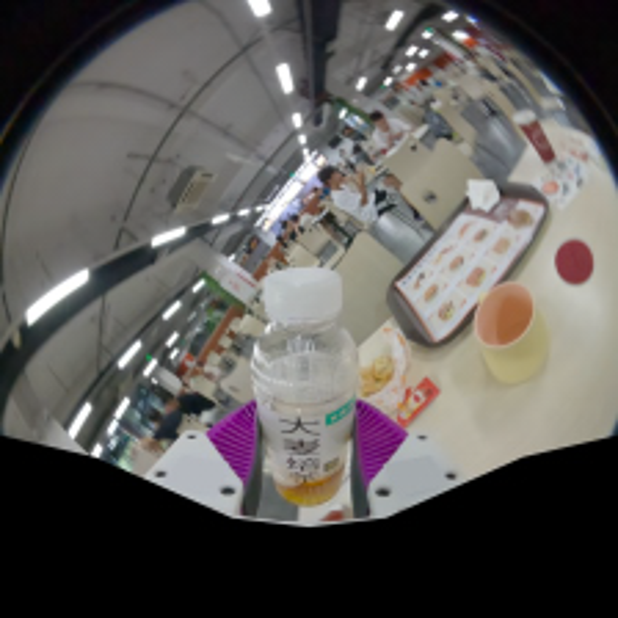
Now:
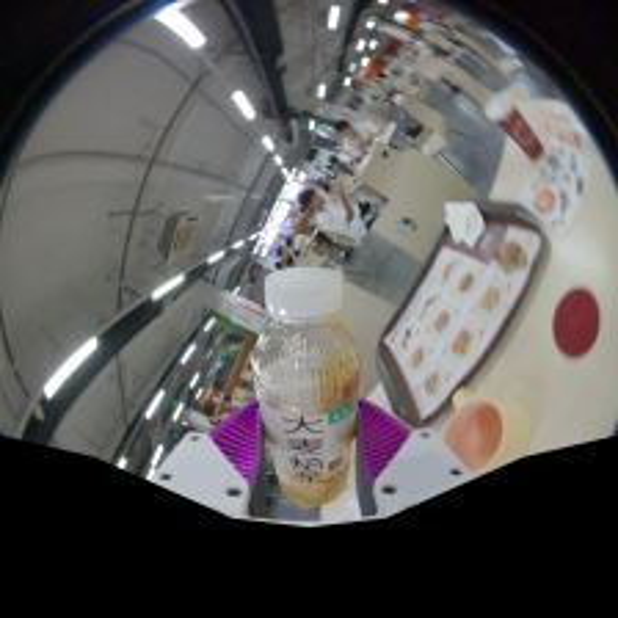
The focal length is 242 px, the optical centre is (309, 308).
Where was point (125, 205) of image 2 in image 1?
[146, 149]
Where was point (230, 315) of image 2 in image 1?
[221, 280]
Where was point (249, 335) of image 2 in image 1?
[236, 303]
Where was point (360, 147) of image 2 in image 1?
[388, 140]
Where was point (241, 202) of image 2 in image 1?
[256, 172]
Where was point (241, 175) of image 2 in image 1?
[263, 145]
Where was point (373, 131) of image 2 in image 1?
[405, 128]
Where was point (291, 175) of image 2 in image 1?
[310, 156]
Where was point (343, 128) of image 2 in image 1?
[376, 119]
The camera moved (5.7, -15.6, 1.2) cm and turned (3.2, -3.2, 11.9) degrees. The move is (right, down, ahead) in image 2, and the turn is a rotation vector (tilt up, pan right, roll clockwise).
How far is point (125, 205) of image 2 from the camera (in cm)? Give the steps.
Same point in image 1: (146, 149)
Lens distortion: too large to triangulate
Depth by eye ≈ 264.7 cm
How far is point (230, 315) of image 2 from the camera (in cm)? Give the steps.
Same point in image 1: (221, 280)
Lens distortion: small
Without the rotation = (221, 280) rotated by (-3.2, 3.2, -11.9) degrees = (234, 311)
Parallax in x = 234 − 230 = 4 px, too small to triangulate
Depth by eye ≈ 744.9 cm
